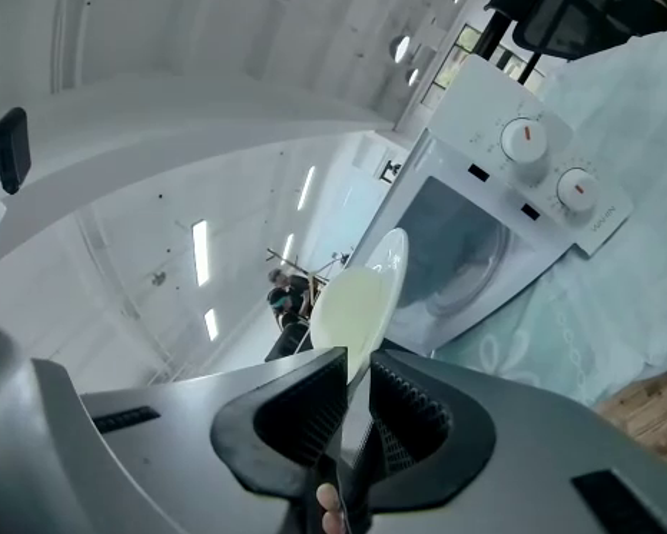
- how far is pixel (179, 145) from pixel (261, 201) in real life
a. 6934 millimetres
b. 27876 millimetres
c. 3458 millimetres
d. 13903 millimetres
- c. 3458 millimetres
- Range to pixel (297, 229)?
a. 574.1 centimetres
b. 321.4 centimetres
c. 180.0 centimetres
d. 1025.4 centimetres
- a. 574.1 centimetres
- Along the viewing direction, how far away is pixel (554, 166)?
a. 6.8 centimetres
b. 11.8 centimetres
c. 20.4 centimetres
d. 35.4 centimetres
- b. 11.8 centimetres
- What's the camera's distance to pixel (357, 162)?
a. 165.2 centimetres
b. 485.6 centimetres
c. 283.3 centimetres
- b. 485.6 centimetres
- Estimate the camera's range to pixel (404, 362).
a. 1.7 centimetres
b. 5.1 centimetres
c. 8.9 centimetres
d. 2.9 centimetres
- c. 8.9 centimetres
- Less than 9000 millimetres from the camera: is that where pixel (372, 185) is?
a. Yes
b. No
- a. Yes
